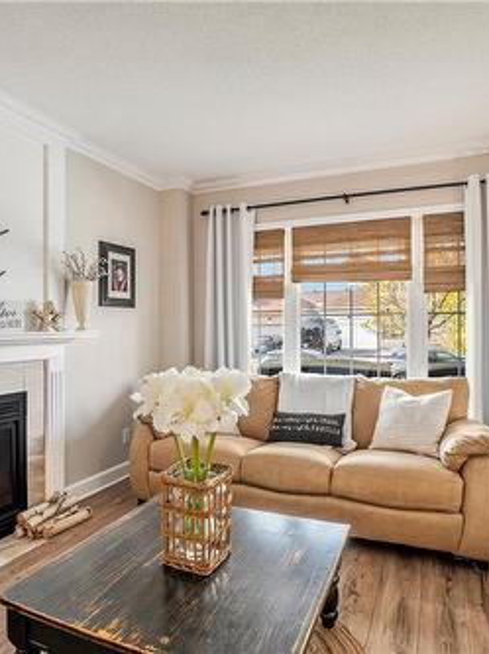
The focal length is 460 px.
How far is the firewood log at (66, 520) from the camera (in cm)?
286.1
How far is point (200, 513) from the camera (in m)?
1.511
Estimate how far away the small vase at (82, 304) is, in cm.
326.4
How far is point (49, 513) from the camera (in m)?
2.859
